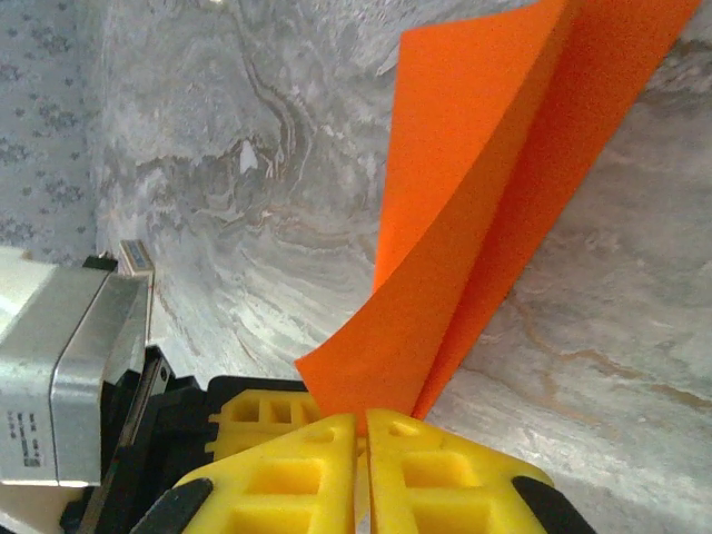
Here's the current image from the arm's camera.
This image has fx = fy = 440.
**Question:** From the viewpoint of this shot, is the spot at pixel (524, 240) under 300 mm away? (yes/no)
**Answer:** Yes

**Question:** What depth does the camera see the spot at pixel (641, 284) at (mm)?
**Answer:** I'd estimate 97 mm.

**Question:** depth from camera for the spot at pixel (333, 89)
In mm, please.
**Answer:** It's 178 mm away.

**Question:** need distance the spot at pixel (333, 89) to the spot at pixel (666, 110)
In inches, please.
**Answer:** I get 4.8 in.

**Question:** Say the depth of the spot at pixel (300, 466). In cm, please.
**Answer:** Roughly 7.1 cm.

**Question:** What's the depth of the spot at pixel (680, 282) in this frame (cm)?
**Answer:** That's 9.2 cm.

